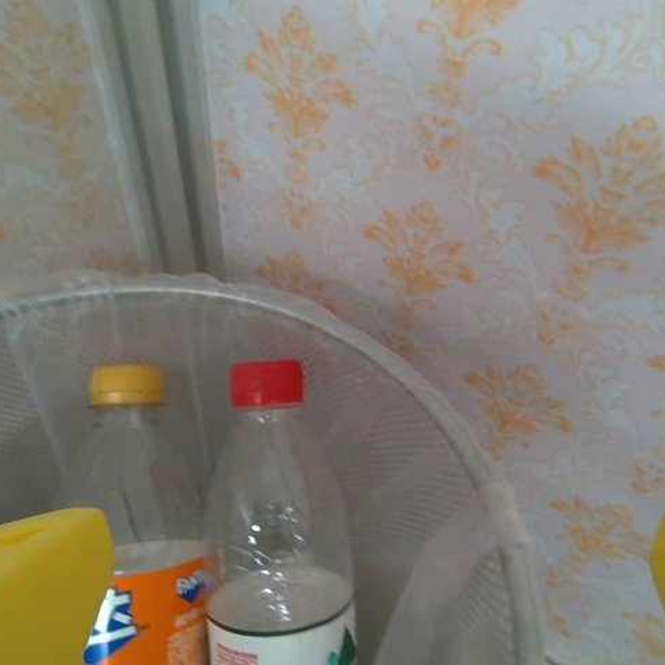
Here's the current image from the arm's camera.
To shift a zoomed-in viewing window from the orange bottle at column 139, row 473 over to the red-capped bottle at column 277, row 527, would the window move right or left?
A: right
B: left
A
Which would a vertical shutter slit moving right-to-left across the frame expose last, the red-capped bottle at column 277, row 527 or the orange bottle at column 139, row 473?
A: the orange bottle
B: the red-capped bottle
A
